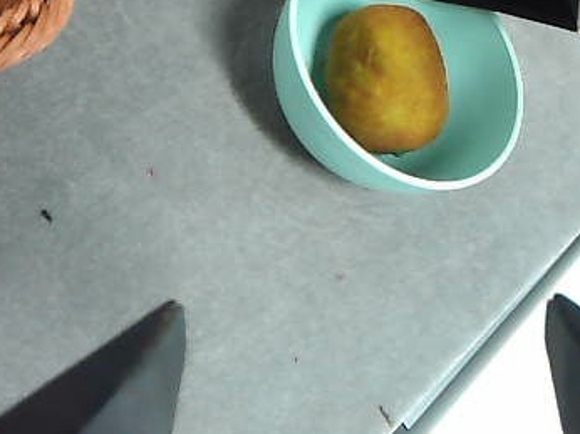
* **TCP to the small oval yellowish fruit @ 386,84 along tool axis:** 21 centimeters
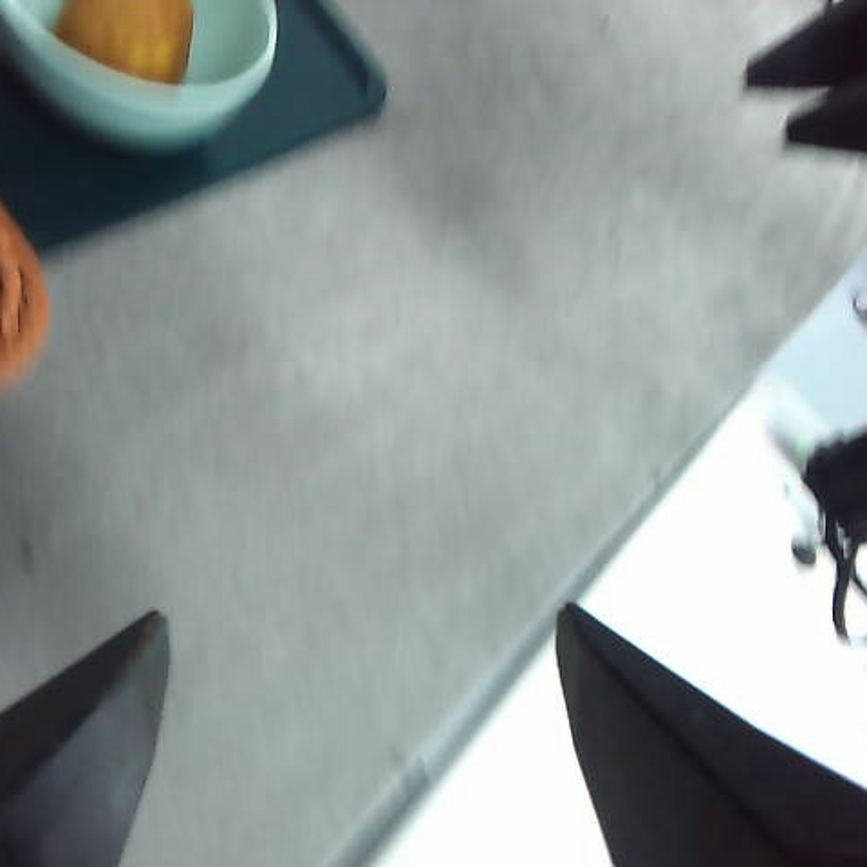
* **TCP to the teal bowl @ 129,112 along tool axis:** 25 centimeters
